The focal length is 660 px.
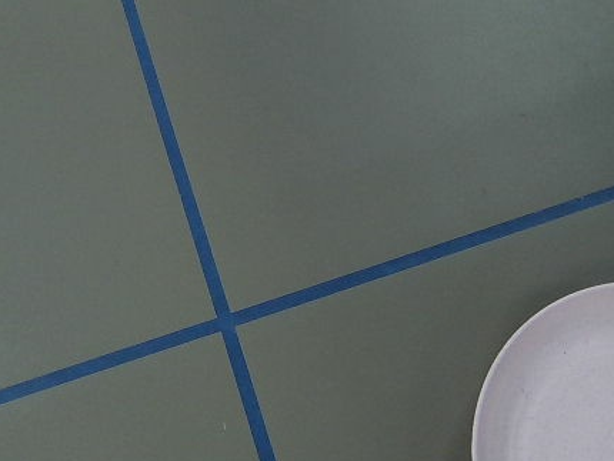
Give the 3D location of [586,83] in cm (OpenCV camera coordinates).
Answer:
(21.8, -11.4, 52.8)

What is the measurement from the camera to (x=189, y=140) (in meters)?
0.52

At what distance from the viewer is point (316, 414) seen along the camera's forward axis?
443 millimetres

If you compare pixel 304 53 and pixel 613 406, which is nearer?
pixel 613 406

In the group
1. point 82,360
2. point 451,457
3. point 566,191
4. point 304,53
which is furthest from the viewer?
point 304,53

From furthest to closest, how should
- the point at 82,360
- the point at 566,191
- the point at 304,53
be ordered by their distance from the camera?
1. the point at 304,53
2. the point at 566,191
3. the point at 82,360

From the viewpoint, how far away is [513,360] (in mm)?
432

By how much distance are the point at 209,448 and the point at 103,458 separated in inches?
2.83

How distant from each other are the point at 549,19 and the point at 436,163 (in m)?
0.16

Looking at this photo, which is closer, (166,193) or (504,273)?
(504,273)

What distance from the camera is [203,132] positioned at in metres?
0.53

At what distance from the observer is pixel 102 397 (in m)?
0.45

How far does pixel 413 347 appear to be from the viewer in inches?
18.02

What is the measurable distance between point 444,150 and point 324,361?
0.612ft

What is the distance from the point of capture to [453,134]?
0.52 meters

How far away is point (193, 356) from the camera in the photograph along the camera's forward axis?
1.510 feet

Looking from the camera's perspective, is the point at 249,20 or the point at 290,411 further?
the point at 249,20

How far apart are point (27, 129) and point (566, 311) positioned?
16.87 inches

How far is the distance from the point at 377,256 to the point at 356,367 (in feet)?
0.27

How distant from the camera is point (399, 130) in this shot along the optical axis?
519 mm

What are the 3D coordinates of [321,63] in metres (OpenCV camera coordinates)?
(0.012, -0.135, 0.544)

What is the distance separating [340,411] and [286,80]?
0.27m

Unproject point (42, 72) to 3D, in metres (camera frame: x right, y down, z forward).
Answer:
(-0.219, -0.131, 0.553)
